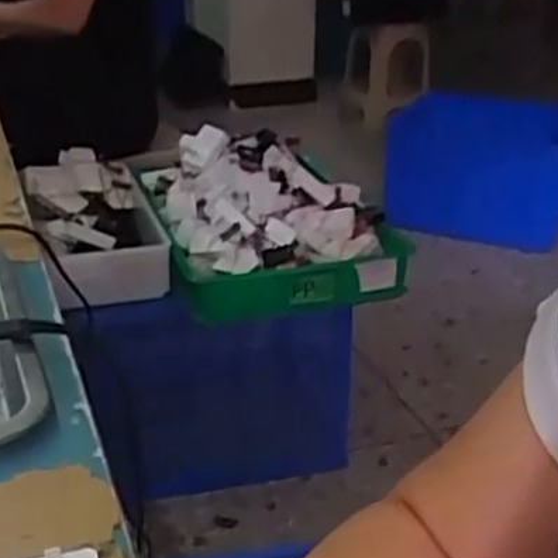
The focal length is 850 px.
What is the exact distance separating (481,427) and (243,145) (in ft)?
4.862

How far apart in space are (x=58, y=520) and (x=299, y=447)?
55.11 inches

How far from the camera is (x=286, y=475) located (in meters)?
1.881

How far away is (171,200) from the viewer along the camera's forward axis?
175.5 cm

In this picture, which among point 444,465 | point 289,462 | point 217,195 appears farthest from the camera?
point 289,462

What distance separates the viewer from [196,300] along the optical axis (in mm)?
1509

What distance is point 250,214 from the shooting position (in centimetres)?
159.2

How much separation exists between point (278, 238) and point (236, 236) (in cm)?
7.9

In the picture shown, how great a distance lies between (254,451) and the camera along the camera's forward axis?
70.97 inches

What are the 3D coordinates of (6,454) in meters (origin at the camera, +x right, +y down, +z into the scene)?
(-0.163, 0.105, 0.501)

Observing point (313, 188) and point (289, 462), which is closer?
point (313, 188)

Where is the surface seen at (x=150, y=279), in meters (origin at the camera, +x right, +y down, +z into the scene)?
(-0.232, 0.002, 1.531)

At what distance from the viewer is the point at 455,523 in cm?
33.4

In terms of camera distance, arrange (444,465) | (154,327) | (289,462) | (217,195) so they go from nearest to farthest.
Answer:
(444,465) < (154,327) < (217,195) < (289,462)

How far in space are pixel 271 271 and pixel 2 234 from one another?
0.761 metres

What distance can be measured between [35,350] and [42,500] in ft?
0.470

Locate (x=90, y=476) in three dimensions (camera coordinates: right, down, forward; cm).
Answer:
(-11.3, 11.9, 50.3)

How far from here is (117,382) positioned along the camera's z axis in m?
1.534

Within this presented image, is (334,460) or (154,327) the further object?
(334,460)

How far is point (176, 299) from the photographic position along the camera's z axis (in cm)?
151.9

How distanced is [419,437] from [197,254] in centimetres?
71.2

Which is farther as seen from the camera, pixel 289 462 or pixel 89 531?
pixel 289 462

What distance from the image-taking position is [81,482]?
0.501 m
